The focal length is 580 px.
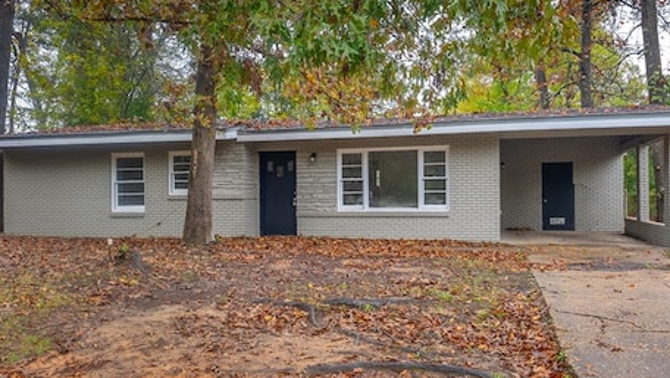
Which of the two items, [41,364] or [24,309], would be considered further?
[24,309]

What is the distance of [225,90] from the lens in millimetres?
6251

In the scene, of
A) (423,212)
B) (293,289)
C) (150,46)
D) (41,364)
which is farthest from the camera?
(423,212)

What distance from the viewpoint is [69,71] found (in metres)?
21.8

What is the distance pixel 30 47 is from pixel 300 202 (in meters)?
15.7

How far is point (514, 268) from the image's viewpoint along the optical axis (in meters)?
8.68

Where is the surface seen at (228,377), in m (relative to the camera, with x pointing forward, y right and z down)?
(3.87, -0.72, 1.26)

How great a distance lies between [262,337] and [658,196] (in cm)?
1056

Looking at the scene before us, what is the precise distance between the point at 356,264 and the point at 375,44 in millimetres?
4334

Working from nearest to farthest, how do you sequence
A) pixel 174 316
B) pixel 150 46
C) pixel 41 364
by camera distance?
pixel 41 364, pixel 174 316, pixel 150 46

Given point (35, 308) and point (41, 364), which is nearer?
point (41, 364)

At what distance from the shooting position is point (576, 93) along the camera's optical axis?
80.1 ft

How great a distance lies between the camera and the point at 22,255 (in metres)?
9.55

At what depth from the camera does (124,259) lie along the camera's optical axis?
25.9 feet

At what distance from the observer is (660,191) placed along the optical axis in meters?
12.0

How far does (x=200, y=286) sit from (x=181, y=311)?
130 cm

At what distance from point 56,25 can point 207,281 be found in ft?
24.7

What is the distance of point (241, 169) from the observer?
13.9 metres

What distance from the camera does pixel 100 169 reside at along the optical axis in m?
15.0

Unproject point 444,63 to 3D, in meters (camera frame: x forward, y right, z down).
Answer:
(6.05, 1.15, -1.31)

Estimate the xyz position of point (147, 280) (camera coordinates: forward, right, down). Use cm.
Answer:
(698, -227, 110)

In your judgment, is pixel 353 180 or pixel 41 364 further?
pixel 353 180

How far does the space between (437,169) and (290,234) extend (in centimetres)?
390
